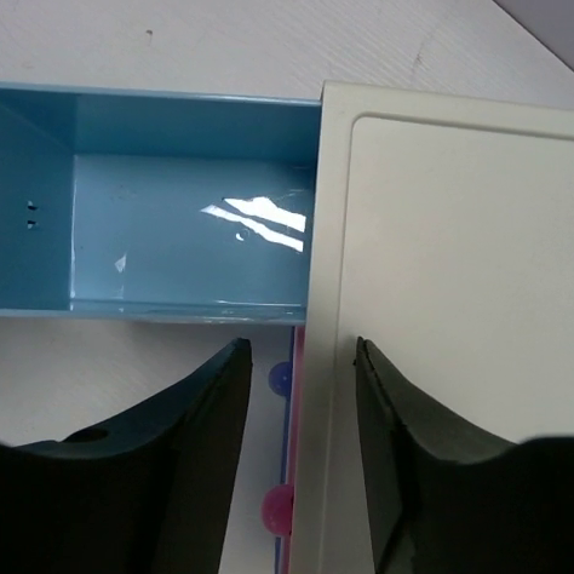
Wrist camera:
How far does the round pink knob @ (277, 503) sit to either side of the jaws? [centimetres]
1.1 left
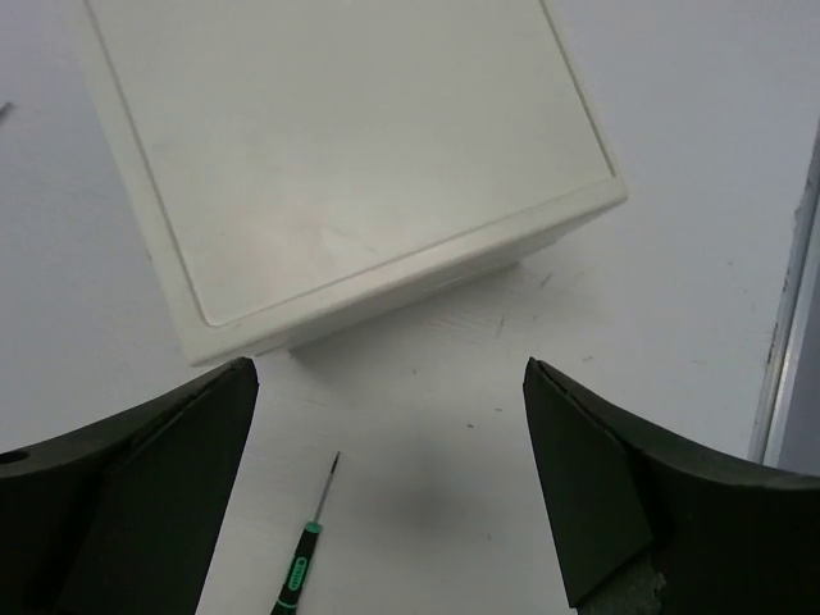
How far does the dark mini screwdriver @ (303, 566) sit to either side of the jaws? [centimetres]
6.3 left
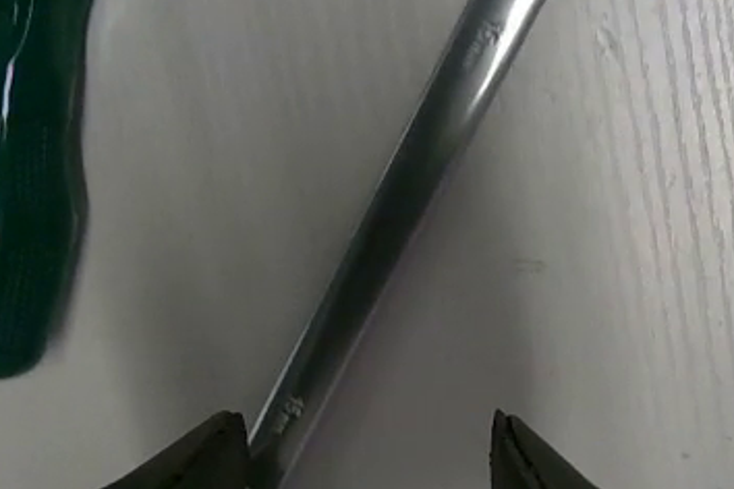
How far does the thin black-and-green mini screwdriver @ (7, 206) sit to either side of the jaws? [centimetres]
7.8 left
